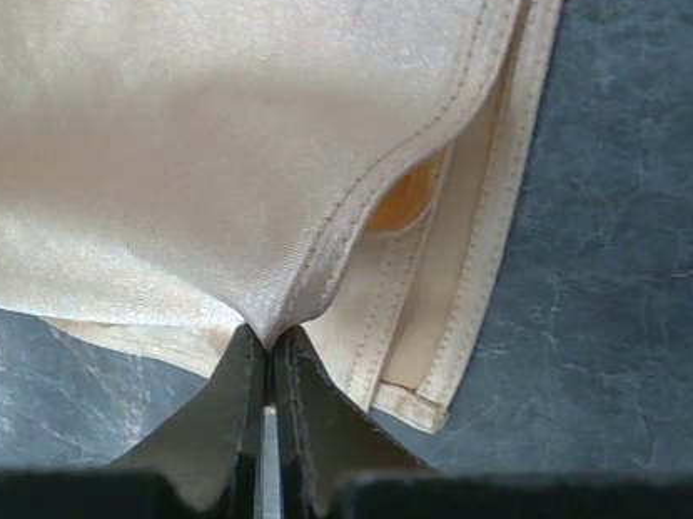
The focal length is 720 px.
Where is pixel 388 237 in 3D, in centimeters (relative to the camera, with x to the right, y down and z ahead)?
(0.9, -0.5, 17.1)

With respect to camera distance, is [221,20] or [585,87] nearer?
[585,87]

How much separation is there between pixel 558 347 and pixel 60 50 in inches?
5.81

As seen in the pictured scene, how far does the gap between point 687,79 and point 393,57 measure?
5.6 centimetres

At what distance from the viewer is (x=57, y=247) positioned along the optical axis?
197mm

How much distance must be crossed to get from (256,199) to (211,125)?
2.4 centimetres

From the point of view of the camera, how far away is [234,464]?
77 millimetres

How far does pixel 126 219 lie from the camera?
187mm

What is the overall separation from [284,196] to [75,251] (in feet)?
0.225

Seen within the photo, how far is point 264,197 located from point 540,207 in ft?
0.200

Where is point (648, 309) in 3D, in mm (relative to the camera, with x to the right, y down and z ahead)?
(62, 10, 156)

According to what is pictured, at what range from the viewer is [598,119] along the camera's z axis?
5.72 inches

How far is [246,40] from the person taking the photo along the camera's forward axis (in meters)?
0.168

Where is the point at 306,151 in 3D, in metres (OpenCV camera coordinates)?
(-0.009, -0.025, 0.165)

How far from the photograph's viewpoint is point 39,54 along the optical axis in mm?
192

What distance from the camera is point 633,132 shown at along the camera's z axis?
0.144 metres

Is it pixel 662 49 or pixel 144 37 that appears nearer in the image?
pixel 662 49

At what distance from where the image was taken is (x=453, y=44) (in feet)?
0.490

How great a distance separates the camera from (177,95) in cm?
17.9

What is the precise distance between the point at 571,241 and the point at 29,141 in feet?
0.491

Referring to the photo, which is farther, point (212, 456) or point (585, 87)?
point (585, 87)

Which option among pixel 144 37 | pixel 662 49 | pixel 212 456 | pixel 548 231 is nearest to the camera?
pixel 212 456

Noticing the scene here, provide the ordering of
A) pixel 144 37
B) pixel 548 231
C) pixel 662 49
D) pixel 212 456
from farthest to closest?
pixel 144 37 → pixel 548 231 → pixel 662 49 → pixel 212 456
